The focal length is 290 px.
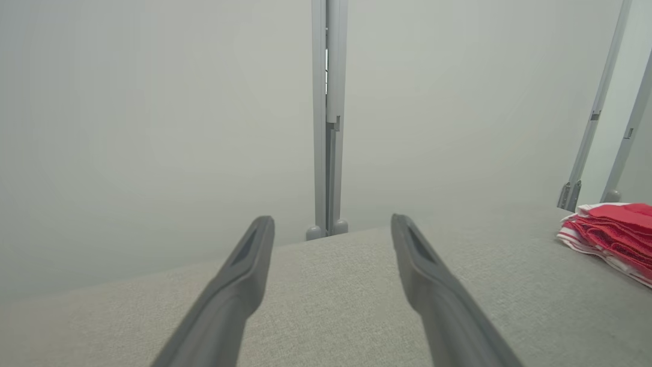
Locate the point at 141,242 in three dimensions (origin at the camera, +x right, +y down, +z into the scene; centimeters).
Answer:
(-36.8, 11.9, 58.9)

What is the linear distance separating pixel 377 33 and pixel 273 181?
15.55 inches

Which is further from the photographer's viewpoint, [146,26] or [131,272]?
[131,272]

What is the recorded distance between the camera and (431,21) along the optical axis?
68.7 centimetres

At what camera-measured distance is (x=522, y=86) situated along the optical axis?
846 millimetres

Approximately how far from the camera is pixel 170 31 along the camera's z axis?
0.512m

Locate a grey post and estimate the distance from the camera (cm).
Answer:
(337,78), 65.4 cm

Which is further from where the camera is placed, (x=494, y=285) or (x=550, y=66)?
(x=550, y=66)

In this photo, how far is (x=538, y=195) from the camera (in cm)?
104.4

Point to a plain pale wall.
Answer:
(132,94)

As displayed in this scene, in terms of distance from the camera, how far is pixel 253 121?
1.996 feet

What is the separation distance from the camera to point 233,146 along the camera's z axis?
606 millimetres

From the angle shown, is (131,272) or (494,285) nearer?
(494,285)

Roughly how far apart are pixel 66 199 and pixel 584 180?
1.561 meters

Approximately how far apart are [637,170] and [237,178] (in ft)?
4.323

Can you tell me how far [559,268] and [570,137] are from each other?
3.043ft

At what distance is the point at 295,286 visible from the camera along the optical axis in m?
0.313

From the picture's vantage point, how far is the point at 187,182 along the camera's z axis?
1.939ft

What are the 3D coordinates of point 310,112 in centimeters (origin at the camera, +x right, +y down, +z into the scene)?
(-3.4, -15.2, 65.1)
